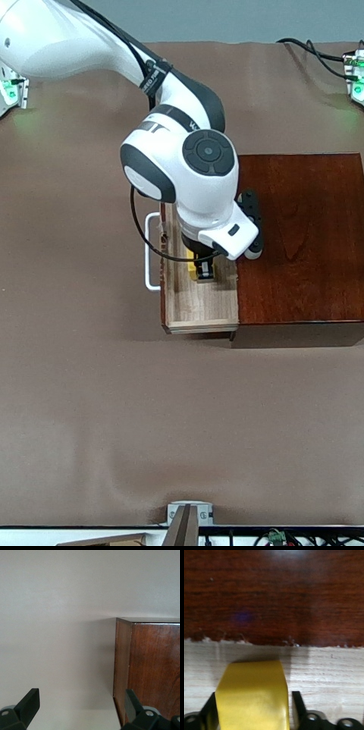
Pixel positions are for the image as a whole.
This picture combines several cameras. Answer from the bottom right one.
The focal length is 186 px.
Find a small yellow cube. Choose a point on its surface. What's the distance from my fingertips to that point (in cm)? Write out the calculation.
Where the fingertips would meet: pixel (256, 699), depth ≈ 16.4 cm
Small yellow cube: pixel (253, 700), depth ≈ 12.1 cm
Forward = object depth − fingertip depth = 12.1 − 16.4 = -4.3 cm
Right of the fingertips ≈ 0.1 cm
Down from the fingertips ≈ -1.5 cm
Total distance = √(forward² + right² + down²) = √((-4.3)² + 0.1² + (-1.5)²) = 4.6 cm
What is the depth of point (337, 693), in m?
0.18
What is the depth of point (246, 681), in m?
0.13
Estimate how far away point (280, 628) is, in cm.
8.5
